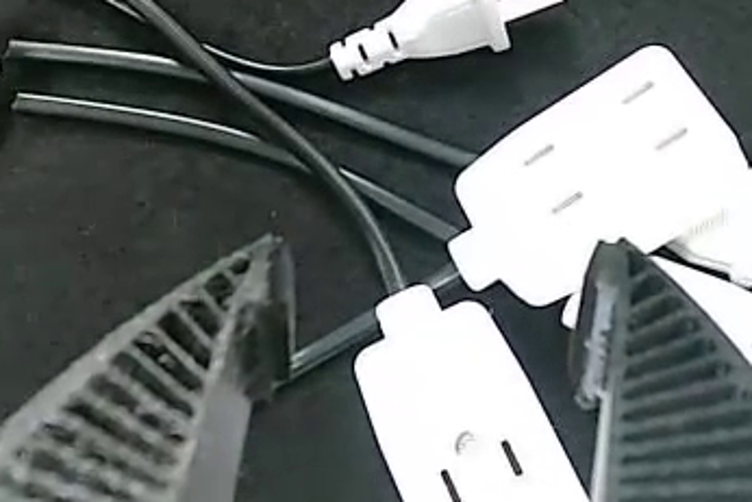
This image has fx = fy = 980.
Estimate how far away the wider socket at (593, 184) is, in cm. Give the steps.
Actual span ≈ 5.5 cm
Edges: (460, 268), (714, 109)
Span in the image = √((714 - 460)² + (268 - 109)²) = 300 px
Depth = focal length × actual span / span in the image = 980 × 5.5 / 300 = 18.0 cm
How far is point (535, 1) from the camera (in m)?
0.213
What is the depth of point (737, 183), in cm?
17.8
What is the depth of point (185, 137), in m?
0.217
